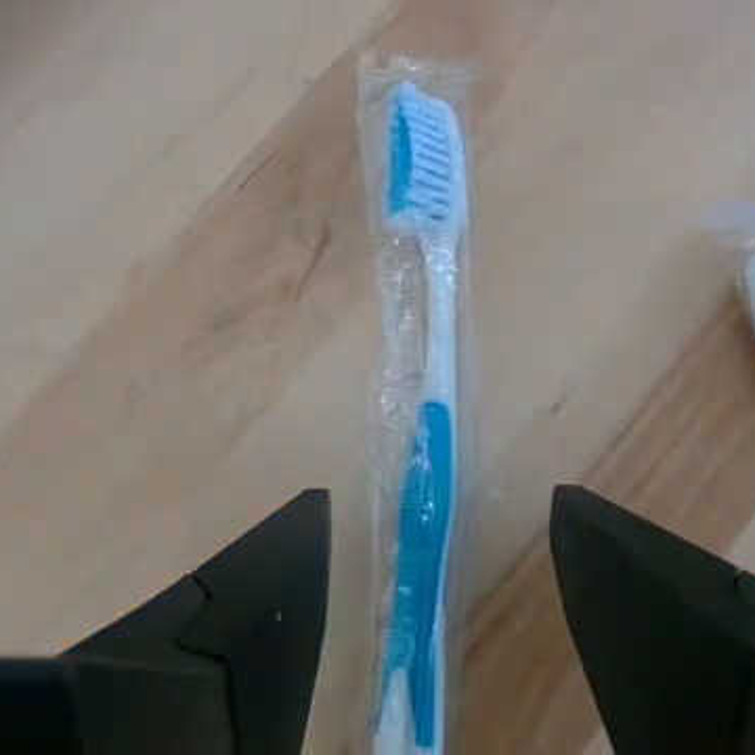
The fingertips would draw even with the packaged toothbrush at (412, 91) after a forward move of 6.0 centimeters.
